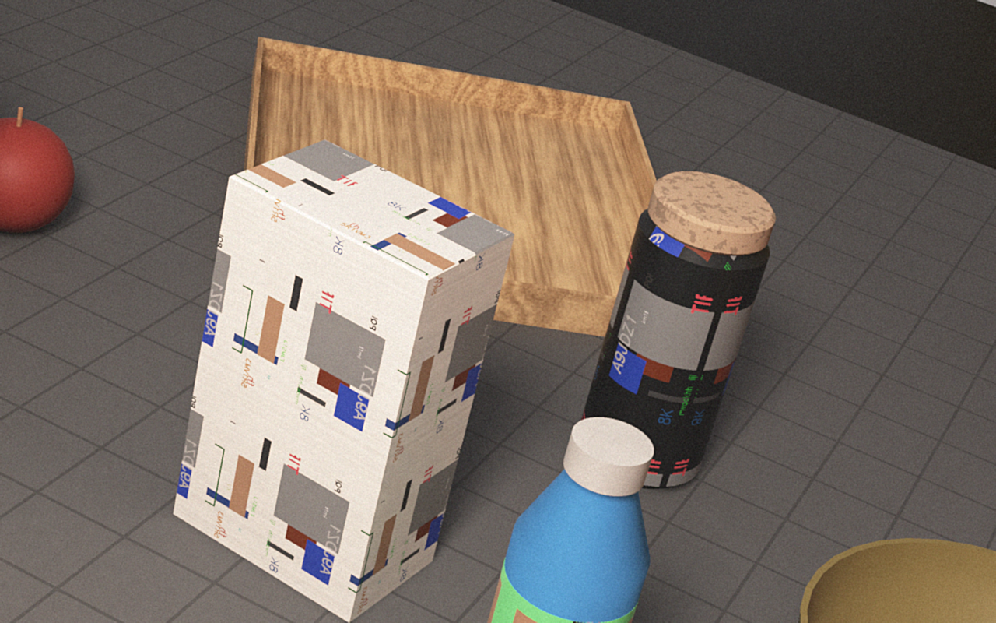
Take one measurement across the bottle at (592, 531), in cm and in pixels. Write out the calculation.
True size ≈ 4.7 cm
Opposite edges: (523, 513), (647, 547)
Size in the image = sqrt((647 - 523)^2 + (547 - 513)^2) = 129 px
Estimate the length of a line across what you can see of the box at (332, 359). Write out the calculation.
True size ≈ 18.1 cm
Opposite edges: (278, 578), (381, 167)
Size in the image = sqrt((381 - 278)^2 + (578 - 167)^2) = 424 px
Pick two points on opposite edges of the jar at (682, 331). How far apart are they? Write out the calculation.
True size ≈ 6.3 cm
Opposite edges: (612, 309), (738, 350)
Size in the image = sqrt((738 - 612)^2 + (350 - 309)^2) = 133 px
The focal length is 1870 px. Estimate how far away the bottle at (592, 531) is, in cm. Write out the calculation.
Depth = focal length * true size / size in the image = 1870 * 4.7 / 129 = 68.1 cm
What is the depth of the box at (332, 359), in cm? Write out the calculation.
Depth = focal length * true size / size in the image = 1870 * 18.1 / 424 = 79.8 cm
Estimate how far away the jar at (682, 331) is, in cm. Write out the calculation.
Depth = focal length * true size / size in the image = 1870 * 6.3 / 133 = 88.6 cm
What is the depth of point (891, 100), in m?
4.276
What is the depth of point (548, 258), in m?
1.113
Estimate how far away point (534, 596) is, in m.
0.675
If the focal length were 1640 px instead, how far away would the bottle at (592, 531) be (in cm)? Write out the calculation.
Depth = focal length * true size / size in the image = 1640 * 4.7 / 129 = 59.8 cm
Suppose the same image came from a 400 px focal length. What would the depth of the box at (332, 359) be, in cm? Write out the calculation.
Depth = focal length * true size / size in the image = 400 * 18.1 / 424 = 17.1 cm
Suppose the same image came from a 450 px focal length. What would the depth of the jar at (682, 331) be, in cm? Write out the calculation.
Depth = focal length * true size / size in the image = 450 * 6.3 / 133 = 21.3 cm
